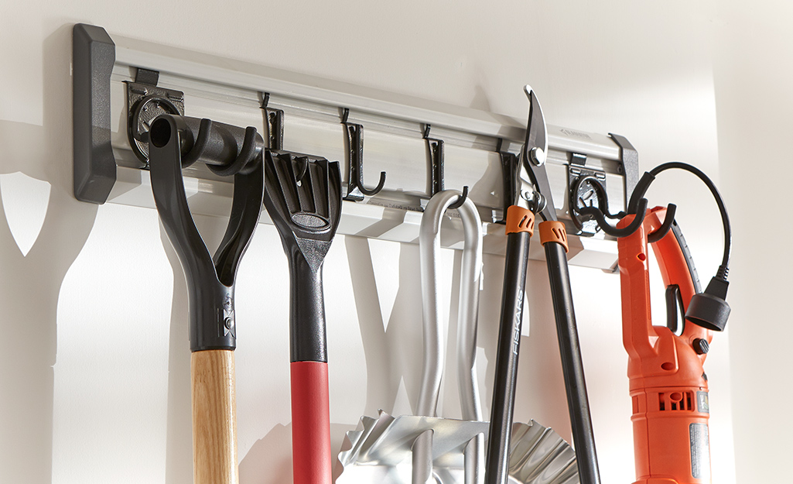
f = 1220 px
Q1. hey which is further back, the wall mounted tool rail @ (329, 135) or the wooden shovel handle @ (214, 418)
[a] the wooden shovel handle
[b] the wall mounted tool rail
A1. b

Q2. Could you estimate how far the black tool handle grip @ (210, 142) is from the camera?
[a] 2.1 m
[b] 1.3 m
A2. b

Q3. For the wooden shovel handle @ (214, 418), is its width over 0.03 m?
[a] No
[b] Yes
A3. b

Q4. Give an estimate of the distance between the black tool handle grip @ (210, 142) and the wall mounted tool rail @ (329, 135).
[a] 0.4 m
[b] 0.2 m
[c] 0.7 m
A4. b

